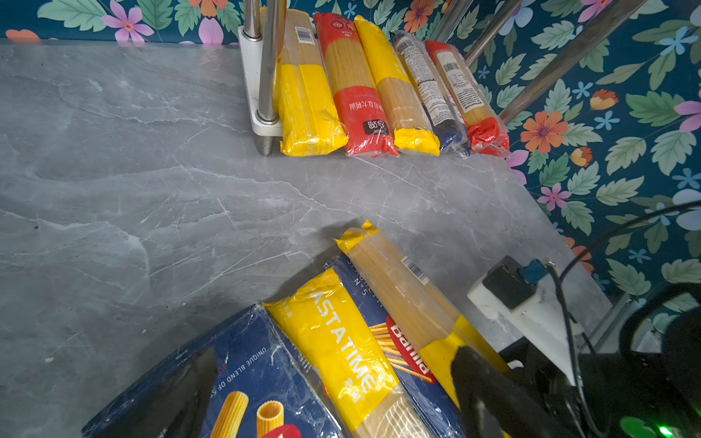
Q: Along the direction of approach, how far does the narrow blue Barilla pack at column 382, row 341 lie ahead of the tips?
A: About 132 mm along the axis.
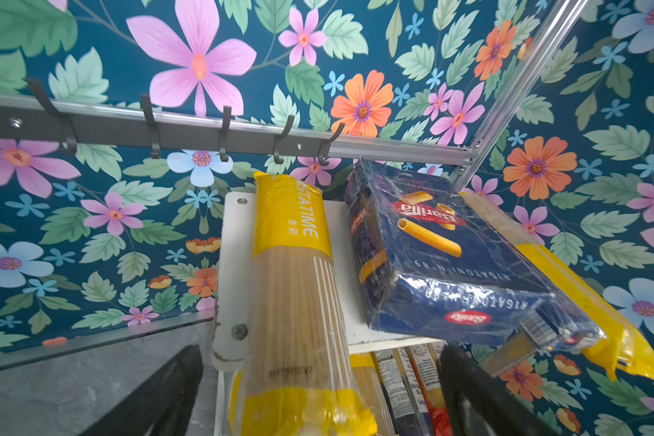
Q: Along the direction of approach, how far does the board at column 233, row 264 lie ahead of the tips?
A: About 125 mm along the axis.
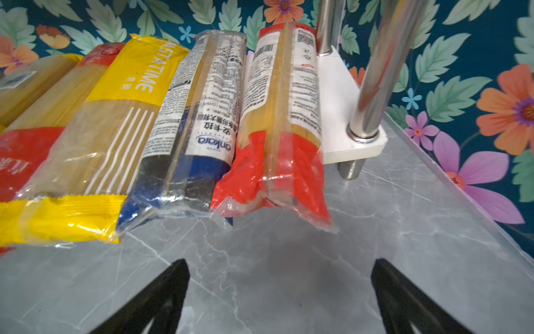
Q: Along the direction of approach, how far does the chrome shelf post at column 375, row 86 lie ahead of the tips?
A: About 85 mm along the axis.
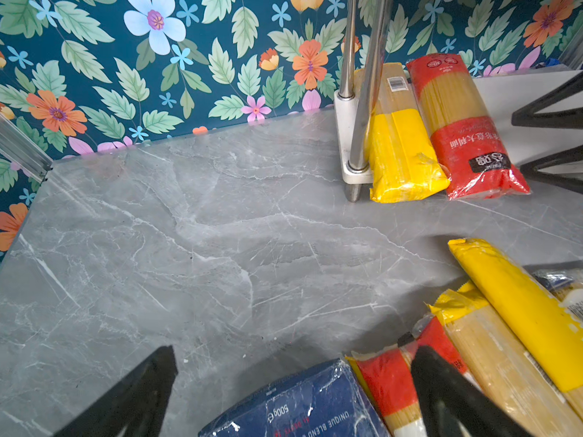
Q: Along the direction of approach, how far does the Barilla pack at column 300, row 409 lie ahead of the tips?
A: About 51 mm along the axis.
